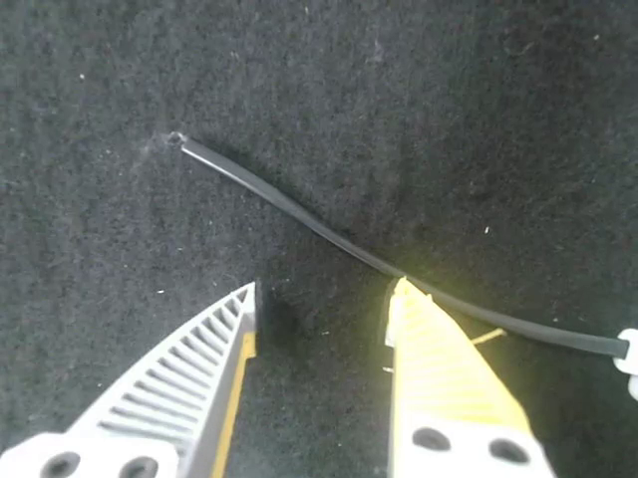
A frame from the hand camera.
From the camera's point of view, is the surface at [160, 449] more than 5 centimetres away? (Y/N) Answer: Y.
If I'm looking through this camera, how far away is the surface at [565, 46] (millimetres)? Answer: Estimated at 125 millimetres.
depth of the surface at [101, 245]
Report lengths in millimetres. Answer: I'd say 130 millimetres.
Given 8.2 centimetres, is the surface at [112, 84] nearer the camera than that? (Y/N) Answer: N.
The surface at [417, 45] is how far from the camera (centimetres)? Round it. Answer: Around 13 centimetres.
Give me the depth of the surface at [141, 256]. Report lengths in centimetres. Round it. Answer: 13 centimetres or so.
